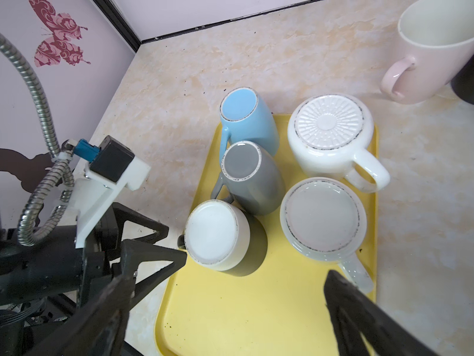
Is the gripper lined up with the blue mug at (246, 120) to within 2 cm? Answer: no
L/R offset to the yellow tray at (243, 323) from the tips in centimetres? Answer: right 2.4 cm
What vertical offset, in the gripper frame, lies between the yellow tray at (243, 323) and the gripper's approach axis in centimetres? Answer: down 20.4 cm
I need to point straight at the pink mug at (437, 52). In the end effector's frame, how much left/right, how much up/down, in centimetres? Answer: right 22.9 cm, then up 9.6 cm
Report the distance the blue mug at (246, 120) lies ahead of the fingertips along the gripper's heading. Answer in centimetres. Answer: 20.7 cm
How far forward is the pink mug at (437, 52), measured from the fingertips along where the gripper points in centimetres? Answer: 17.9 cm
